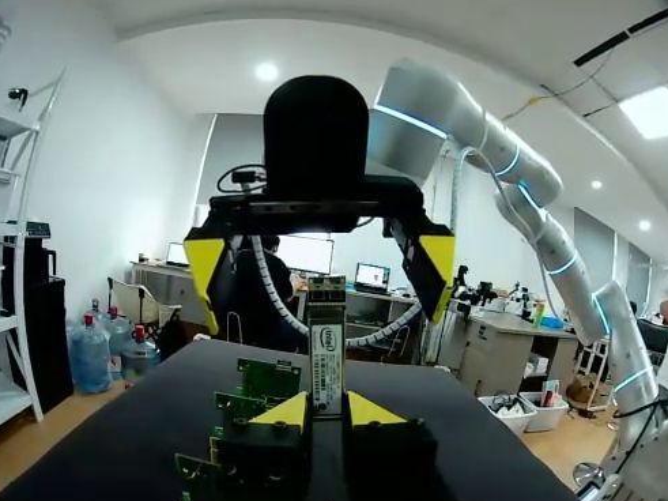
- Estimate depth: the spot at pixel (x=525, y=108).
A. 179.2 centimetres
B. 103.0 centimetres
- A
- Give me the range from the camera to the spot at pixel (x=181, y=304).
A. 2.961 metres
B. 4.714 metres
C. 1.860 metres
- A
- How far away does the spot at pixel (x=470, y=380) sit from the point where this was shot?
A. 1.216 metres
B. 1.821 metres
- B
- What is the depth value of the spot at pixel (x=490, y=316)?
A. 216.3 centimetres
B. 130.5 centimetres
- A
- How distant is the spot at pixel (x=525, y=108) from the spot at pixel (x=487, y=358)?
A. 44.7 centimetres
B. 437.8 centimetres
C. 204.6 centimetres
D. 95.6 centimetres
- C
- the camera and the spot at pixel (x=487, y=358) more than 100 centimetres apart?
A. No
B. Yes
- B
